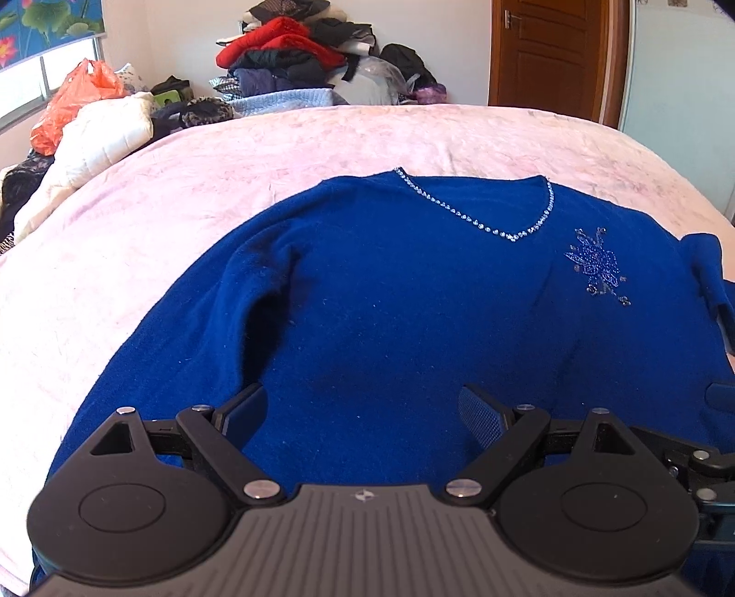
1. How far into the scene is the spot at pixel x=581, y=398, counting from the camera, in centimetres?
around 17.9 centimetres
2. What's the straight distance from the spot at pixel x=154, y=55 over to the spot at pixel x=567, y=284, in centimetres?
around 328.4 centimetres
3. What's the distance from my viewpoint to the spot at pixel x=285, y=124, in centimetres?
around 61.3 centimetres
4. Depth order question: does the spot at pixel x=567, y=284 come after the spot at pixel x=154, y=55 going away from the camera?
no
5. Give me the range from the camera to the spot at pixel x=430, y=312. [centimetres]
around 22.9 centimetres
6. distance camera the spot at pixel x=374, y=10
[centimetres]
around 166.2 centimetres
7. Please tell me the depth of the spot at pixel x=344, y=254 as seen from the camera. [centimetres]
around 27.8 centimetres
